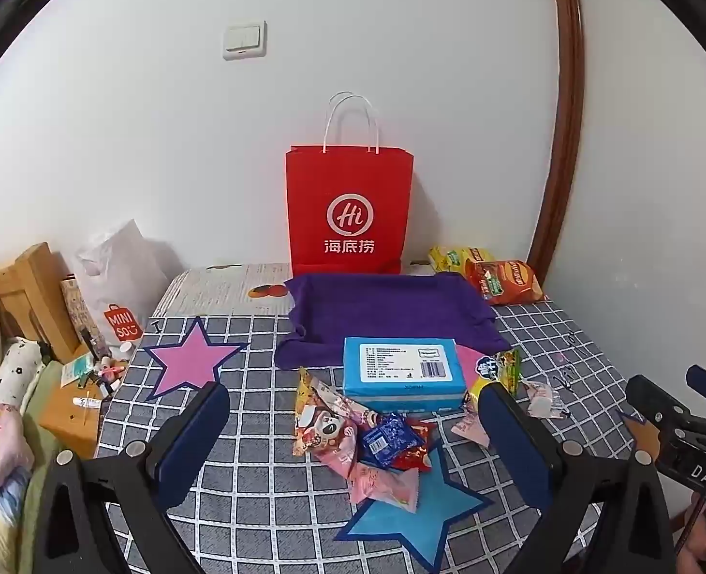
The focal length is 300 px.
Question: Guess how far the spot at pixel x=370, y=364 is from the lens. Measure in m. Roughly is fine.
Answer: 0.35 meters

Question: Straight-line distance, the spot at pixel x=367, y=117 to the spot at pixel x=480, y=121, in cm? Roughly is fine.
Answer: 27 centimeters

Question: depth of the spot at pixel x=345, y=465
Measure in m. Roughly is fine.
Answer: 0.28 meters

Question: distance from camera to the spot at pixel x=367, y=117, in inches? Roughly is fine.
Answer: 21 inches

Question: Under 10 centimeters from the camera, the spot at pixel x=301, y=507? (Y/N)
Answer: N

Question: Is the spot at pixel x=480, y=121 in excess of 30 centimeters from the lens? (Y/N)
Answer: Y

